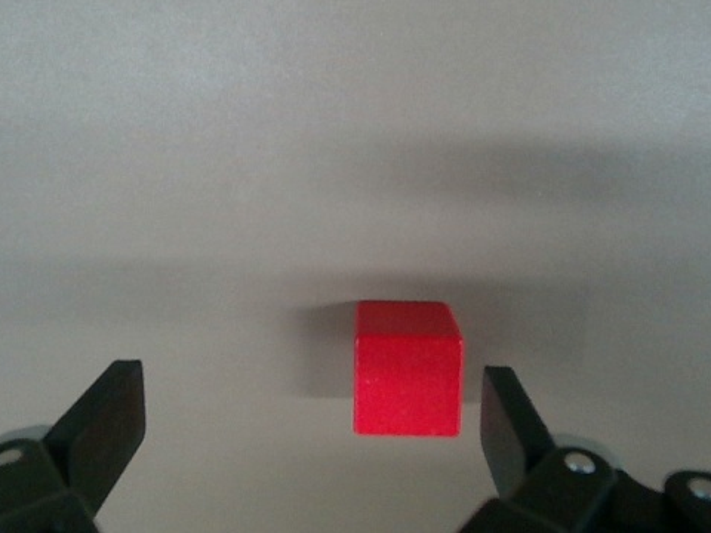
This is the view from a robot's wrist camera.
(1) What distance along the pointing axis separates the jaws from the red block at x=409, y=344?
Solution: Approximately 95 millimeters.
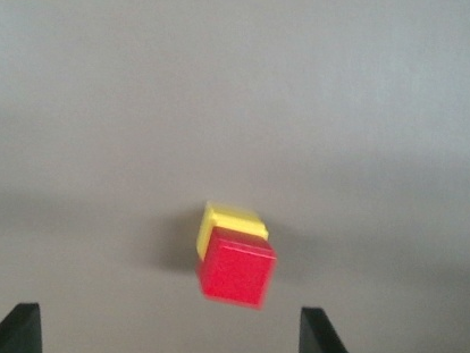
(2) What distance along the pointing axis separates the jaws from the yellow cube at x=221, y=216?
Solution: Approximately 251 millimeters.
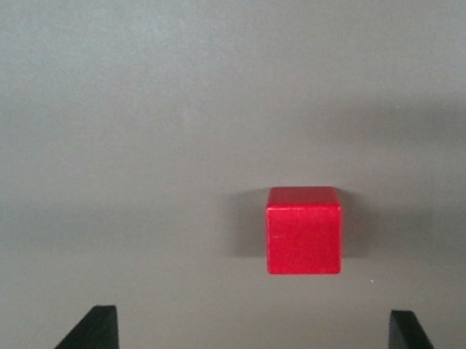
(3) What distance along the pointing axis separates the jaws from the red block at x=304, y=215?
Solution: Approximately 141 millimeters.
